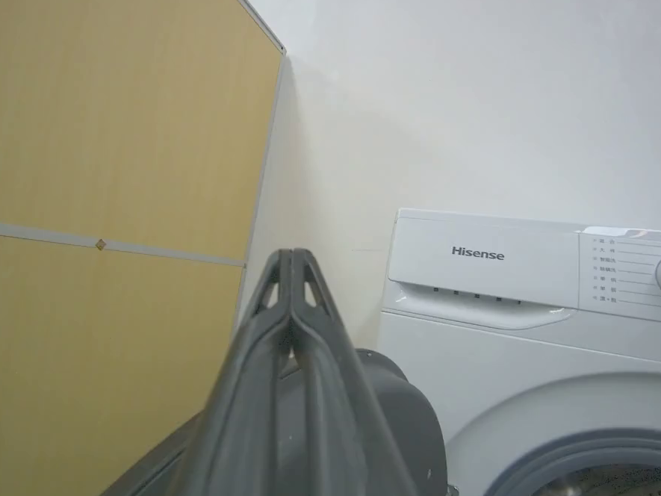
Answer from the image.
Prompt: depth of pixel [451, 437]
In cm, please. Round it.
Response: About 42 cm

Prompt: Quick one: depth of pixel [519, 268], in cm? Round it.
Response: About 46 cm

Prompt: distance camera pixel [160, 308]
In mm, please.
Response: About 850 mm

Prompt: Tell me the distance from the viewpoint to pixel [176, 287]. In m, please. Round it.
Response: About 0.90 m

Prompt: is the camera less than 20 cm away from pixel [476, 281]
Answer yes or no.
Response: No

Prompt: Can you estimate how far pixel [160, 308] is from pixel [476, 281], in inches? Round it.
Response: About 28 in

